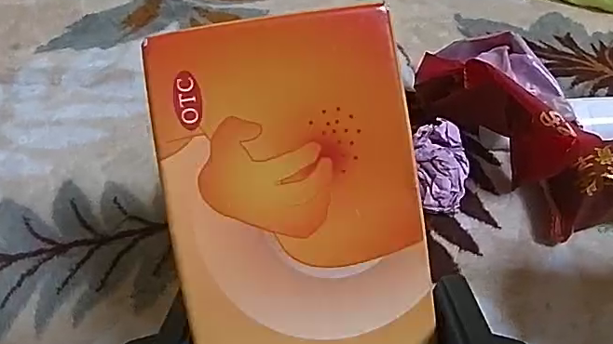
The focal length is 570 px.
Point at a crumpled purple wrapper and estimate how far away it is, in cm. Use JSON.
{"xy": [441, 165], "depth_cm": 21.5}
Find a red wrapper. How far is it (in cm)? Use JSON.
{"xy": [600, 175], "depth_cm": 21.4}
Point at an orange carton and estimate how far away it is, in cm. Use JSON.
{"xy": [297, 266], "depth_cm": 9.9}
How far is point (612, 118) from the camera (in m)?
0.25
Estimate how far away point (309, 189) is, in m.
0.10
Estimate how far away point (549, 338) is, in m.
0.18
